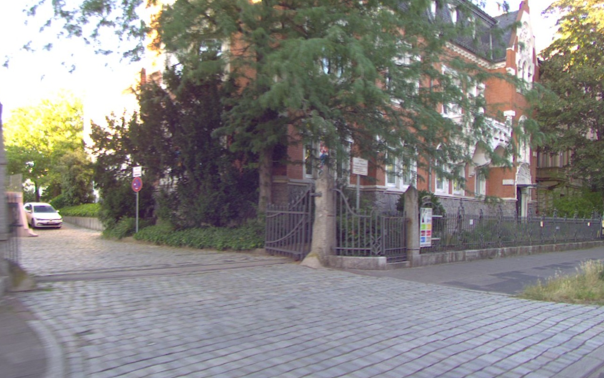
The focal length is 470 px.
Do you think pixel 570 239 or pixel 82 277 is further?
pixel 570 239

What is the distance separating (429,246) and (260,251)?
4995mm

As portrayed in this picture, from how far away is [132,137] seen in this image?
14.8m

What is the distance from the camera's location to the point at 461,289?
9042mm

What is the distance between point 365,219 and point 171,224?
797 centimetres

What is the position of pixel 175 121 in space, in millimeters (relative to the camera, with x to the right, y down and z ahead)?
(-4131, -2127, 15137)

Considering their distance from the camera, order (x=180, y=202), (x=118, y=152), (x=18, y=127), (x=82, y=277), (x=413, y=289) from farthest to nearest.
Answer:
(x=18, y=127) > (x=118, y=152) > (x=180, y=202) > (x=413, y=289) > (x=82, y=277)

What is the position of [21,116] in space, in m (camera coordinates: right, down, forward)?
(-32.57, -8.18, 51.25)

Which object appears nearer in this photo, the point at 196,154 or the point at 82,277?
the point at 82,277

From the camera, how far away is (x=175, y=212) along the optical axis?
16.7 meters

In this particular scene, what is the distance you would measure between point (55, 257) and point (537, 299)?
999 cm

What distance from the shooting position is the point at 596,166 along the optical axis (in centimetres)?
3156

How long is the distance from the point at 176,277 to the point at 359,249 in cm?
517

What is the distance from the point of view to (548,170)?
38254mm

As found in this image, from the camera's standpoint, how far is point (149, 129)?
15203mm

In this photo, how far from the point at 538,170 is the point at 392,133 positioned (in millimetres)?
26470

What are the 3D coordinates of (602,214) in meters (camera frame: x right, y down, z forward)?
(17.71, 1.52, 30.91)

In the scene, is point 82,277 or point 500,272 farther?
point 500,272

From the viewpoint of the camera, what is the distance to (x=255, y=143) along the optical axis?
44.0ft

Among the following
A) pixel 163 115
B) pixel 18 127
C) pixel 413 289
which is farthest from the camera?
pixel 18 127

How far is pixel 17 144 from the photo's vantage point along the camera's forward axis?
163 feet

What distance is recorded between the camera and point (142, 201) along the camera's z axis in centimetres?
1925

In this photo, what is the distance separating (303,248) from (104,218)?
15.1m
